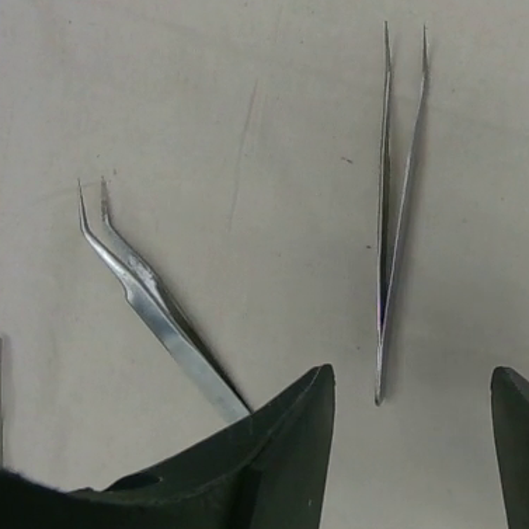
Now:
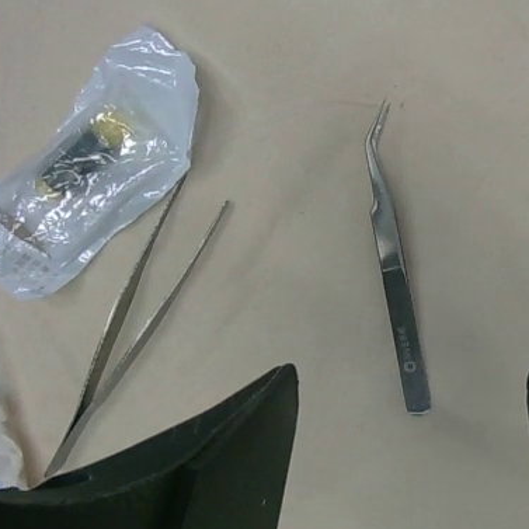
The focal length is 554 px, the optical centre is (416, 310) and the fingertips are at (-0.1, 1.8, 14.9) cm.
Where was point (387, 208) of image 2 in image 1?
[147, 286]
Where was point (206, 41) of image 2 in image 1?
out of view
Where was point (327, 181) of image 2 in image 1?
[80, 281]
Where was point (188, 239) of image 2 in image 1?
out of view
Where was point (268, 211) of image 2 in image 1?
[42, 330]
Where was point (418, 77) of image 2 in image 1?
[117, 135]
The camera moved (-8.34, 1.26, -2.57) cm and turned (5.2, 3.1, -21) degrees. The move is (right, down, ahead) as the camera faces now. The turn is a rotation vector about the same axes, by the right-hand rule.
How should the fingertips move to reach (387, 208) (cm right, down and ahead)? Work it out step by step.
Same point in image 1: (147, 286)
Lens distortion: small
With the camera's turn undone = (147, 286) rotated by (-5.2, -3.1, 21) degrees = (130, 233)
Disparity in x = 130 - 387 = -257 px
Pixels from centre = 130 - 416 = -286 px
Depth = (focal length × move right - pixels from centre × move ahead) / disparity = (554 × (-8.34) - (-286) × (-2.57)) / (-257) = (-4620.36 - 735.02) / (-257) = -5355.38 / (-257) = 20.8 cm
Right of the camera = (x - centre x) × depth / focal length = (387 - 416) × 20.8 / 554 = -1.1 cm
Down from the camera = (y - centre y) × depth / focal length = (208 - 310) × 20.8 / 554 = -3.8 cm
Offset = (right, down, depth) - fingertips = (-1.1, -3.8, 20.8) - (-0.1, 1.8, 14.9) = (-1.0, -5.6, 5.9) cm
Is that point where the fingertips would close? no
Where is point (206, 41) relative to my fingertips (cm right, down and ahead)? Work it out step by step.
Same point in image 1: out of view, so can't triangulate
Estimated depth ≈ 20.6 cm
Right of the camera = (x - centre x) × depth / focal length = (206 - 416) × 20.6 / 554 = -7.8 cm
Down from the camera = (y - centre y) × depth / focal length = (41 - 310) × 20.6 / 554 = -10.0 cm
Offset = (right, down, depth) - fingertips = (-7.8, -10.0, 20.6) - (-0.1, 1.8, 14.9) = (-7.7, -11.8, 5.7) cm
Is that point where the fingertips would close? no
